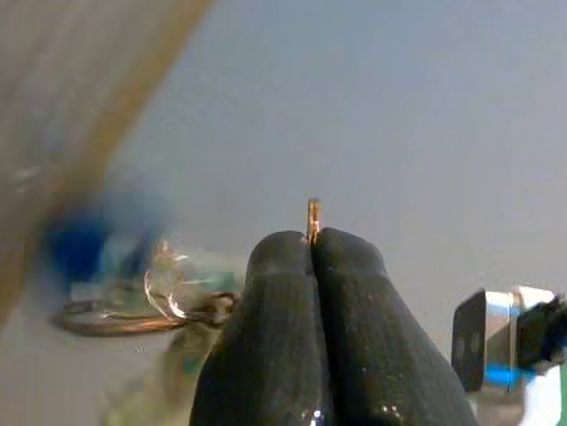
Which object, the spot at (10, 288) or the spot at (525, 361), has more distance to the camera? Use a full sentence. Of the two, the spot at (10, 288) and the spot at (525, 361), the farther is the spot at (10, 288).
What's the range from the camera to the spot at (530, 340)? Use a full sentence. The spot at (530, 340) has a depth from the camera of 0.167 m.
Distance from camera: which is greater, the spot at (552, 385) or the spot at (444, 390)? Use a full sentence. Between the spot at (552, 385) and the spot at (444, 390), the greater distance from the camera belongs to the spot at (552, 385).
What's the spatial distance between the spot at (10, 288) and the spot at (552, 385)? Use a full sentence. In the real scene, the spot at (10, 288) and the spot at (552, 385) are separated by 0.833 m, point to point.
Which one is less deep in the scene, the spot at (528, 419) or the spot at (392, 307)? Use a full sentence. Of the two, the spot at (528, 419) and the spot at (392, 307), the one nearest the camera is the spot at (392, 307).
How far would I have to move to get from the spot at (444, 390) to the spot at (392, 307) in a straight line? Use a full sentence. The estimated distance from the spot at (392, 307) to the spot at (444, 390) is 0.012 m.
